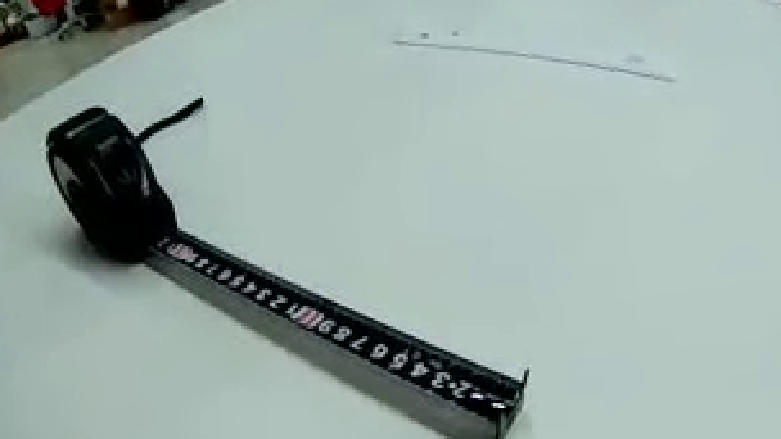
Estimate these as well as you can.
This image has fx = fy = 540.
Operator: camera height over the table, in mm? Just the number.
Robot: 186
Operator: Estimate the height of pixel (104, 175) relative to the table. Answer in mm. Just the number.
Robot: 56
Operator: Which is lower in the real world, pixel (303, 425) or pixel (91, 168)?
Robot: pixel (303, 425)
